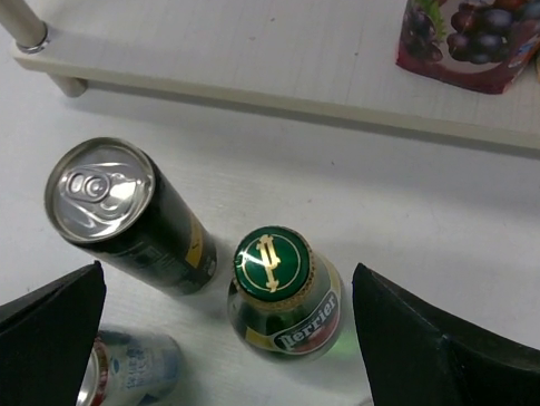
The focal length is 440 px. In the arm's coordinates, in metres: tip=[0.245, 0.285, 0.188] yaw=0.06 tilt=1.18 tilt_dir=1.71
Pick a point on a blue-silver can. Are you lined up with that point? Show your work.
Blue-silver can: at (130, 370)
Going straight down, the gripper lands at: (226, 278)
Gap right in the image ≈ -0.068 m
Gap up in the image ≈ -0.033 m
Image right, in the arm's axes = (cos(yaw), sin(yaw)) = (cos(0.06), sin(0.06)) = (0.998, 0.060)
Image up, in the arm's axes = (-sin(yaw), cos(yaw)) = (-0.060, 0.998)
Move = gap right · image right + gap up · image up = -0.068 · (0.998, 0.060) + (-0.033) · (-0.060, 0.998) = (-0.066, -0.037) m
Goal = tip + move = (0.245, 0.285) + (-0.066, -0.037) = (0.179, 0.248) m
Distance to move = √((-0.066)² + (-0.037)²) = 0.076 m
Lined up (within 0.02 m)? 0.076 ≥ 0.02, so no
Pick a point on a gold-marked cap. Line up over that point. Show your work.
Gold-marked cap: at (283, 287)
Going straight down, the gripper lands at: (226, 278)
Gap right in the image ≈ 0.020 m
Gap up in the image ≈ -0.004 m
Image right, in the arm's axes = (cos(yaw), sin(yaw)) = (cos(0.06), sin(0.06)) = (0.998, 0.060)
Image up, in the arm's axes = (-sin(yaw), cos(yaw)) = (-0.060, 0.998)
Move = gap right · image right + gap up · image up = 0.020 · (0.998, 0.060) + (-0.004) · (-0.060, 0.998) = (0.020, -0.003) m
Goal = tip + move = (0.245, 0.285) + (0.020, -0.003) = (0.265, 0.282) m
Distance to move = √(0.020² + (-0.003)²) = 0.02022 m
Already lined up (within 0.02 m)? 0.02022 ≥ 0.02, so no
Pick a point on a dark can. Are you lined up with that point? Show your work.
Dark can: at (127, 221)
Going straight down, the gripper lands at: (226, 278)
Gap right in the image ≈ -0.053 m
Gap up in the image ≈ 0.033 m
Image right, in the arm's axes = (cos(yaw), sin(yaw)) = (cos(0.06), sin(0.06)) = (0.998, 0.060)
Image up, in the arm's axes = (-sin(yaw), cos(yaw)) = (-0.060, 0.998)
Move = gap right · image right + gap up · image up = -0.053 · (0.998, 0.060) + 0.033 · (-0.060, 0.998) = (-0.055, 0.030) m
Goal = tip + move = (0.245, 0.285) + (-0.055, 0.030) = (0.190, 0.315) m
Distance to move = √((-0.055)² + 0.030²) = 0.063 m
Lined up (within 0.02 m)? 0.063 ≥ 0.02, so no
